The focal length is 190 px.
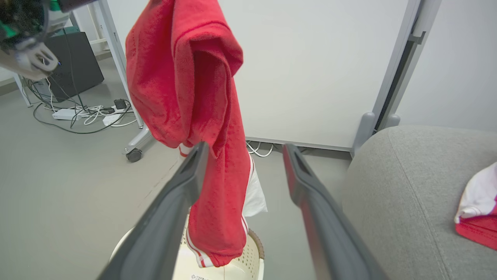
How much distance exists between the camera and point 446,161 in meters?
0.284

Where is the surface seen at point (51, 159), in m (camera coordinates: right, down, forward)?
(-0.953, 0.104, 0.882)

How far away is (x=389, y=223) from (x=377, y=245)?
4.1 centimetres

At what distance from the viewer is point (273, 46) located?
60.8 centimetres

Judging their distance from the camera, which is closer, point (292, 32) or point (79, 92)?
point (292, 32)

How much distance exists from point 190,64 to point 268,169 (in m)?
0.708

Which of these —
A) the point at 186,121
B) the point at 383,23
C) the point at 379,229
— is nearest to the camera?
the point at 186,121

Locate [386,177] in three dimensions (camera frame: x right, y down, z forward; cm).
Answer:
(24.1, 6.8, 32.0)

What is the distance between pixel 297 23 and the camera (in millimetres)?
555

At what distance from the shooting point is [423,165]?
292 mm

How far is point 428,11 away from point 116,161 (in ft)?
4.020

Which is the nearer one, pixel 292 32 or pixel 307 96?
pixel 292 32

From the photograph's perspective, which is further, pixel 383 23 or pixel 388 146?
pixel 383 23

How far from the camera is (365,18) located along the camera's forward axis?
50.6cm

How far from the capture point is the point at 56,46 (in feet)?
4.199

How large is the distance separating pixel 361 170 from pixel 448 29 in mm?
465

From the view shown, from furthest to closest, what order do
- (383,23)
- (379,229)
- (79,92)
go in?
(79,92), (383,23), (379,229)

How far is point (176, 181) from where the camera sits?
78 millimetres

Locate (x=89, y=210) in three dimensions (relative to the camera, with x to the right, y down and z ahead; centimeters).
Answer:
(-55.2, 25.5, 64.6)

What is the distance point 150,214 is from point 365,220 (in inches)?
15.06

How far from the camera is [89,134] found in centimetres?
106.0

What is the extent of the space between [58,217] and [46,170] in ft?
1.146

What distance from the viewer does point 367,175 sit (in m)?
0.375
